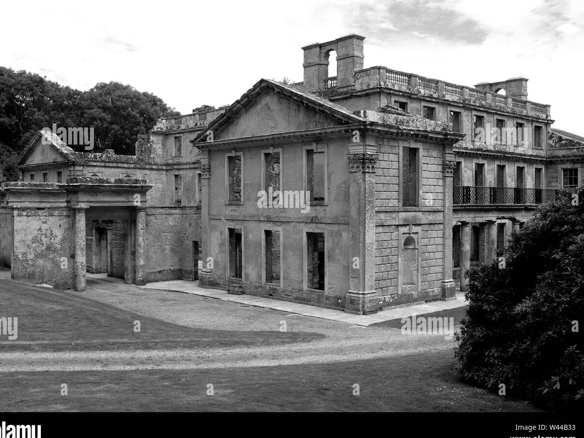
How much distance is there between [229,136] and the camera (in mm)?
32674

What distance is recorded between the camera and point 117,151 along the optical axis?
65.2 meters

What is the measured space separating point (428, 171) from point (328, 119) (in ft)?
19.0

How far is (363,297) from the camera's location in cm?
2562

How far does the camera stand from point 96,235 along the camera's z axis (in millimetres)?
40529

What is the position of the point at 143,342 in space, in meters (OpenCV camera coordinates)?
(-4.69, 3.89, 18.68)

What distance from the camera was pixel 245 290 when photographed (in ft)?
103

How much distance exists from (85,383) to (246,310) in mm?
14053

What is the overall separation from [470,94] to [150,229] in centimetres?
2262

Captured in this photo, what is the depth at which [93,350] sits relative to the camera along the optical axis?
57.8 feet

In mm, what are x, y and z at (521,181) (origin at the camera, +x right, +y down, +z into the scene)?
(16586, -2685, 43223)

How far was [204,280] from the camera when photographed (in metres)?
34.1

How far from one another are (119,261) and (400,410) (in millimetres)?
29643

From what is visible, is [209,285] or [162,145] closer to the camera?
[209,285]

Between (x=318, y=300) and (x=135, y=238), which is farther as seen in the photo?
(x=135, y=238)

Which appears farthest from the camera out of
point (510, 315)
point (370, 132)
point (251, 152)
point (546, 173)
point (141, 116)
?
point (141, 116)

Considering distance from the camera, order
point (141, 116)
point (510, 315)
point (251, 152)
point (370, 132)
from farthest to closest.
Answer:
point (141, 116) > point (251, 152) > point (370, 132) > point (510, 315)

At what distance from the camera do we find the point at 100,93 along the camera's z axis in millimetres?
65056

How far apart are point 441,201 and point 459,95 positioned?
39.1 feet

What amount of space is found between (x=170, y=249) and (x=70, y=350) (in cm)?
2005

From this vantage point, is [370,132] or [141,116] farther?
[141,116]

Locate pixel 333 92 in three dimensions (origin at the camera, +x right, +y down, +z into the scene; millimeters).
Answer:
(2483, -7633, 36089)

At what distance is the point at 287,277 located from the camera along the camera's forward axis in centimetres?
2925
